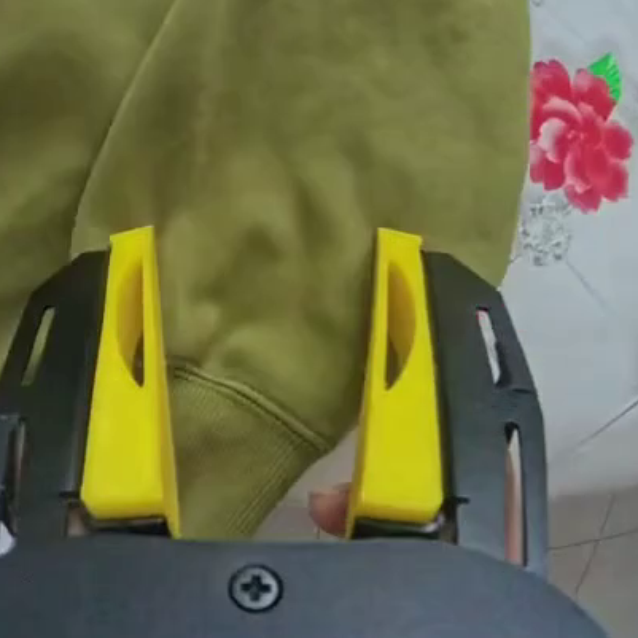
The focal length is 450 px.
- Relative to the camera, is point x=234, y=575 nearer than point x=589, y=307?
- yes
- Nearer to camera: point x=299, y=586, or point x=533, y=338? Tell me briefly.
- Point x=299, y=586 is nearer.
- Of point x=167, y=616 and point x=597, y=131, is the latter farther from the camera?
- yes
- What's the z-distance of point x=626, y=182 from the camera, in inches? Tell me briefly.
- It's 8.0 in away.
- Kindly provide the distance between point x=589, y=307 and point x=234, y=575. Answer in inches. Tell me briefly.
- It comes to 8.5 in.
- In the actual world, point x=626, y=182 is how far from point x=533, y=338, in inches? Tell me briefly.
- Roughly 3.9 in in a straight line.
